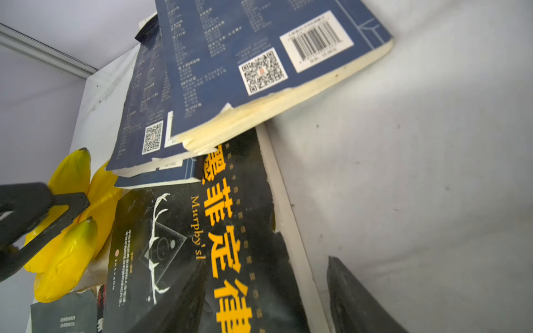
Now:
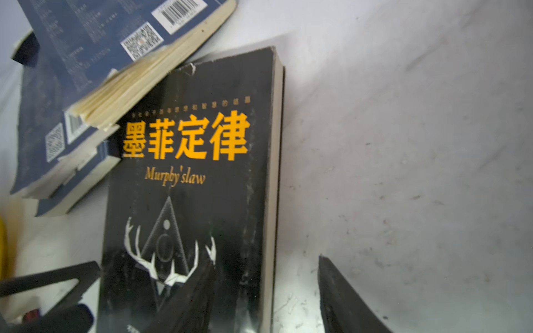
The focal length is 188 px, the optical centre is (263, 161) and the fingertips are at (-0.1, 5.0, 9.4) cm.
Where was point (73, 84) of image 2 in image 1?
[183, 101]
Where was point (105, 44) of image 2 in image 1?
[222, 62]
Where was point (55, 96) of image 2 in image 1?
[163, 90]
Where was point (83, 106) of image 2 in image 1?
[187, 134]
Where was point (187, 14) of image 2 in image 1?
[324, 50]
